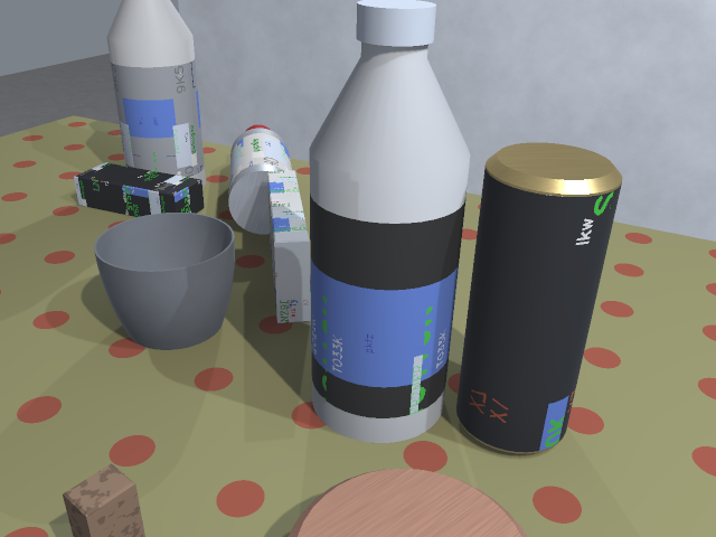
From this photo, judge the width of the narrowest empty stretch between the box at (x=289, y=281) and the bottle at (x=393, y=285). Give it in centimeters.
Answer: 4.6 centimeters
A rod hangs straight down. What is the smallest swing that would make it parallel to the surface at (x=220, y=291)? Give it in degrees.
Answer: 9°
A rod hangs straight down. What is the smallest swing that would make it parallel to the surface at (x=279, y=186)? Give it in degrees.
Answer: 90°
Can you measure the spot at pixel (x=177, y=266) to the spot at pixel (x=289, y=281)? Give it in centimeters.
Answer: 7.9 centimeters
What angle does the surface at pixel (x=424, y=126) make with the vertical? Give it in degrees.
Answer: 29°
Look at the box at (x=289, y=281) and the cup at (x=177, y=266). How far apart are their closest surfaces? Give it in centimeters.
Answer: 2.2 centimeters
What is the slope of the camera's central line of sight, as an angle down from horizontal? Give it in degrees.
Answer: 28°
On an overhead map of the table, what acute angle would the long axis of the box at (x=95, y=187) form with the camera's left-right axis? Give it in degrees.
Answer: 22°
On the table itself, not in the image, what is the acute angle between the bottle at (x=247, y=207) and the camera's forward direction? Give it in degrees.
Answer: 9°
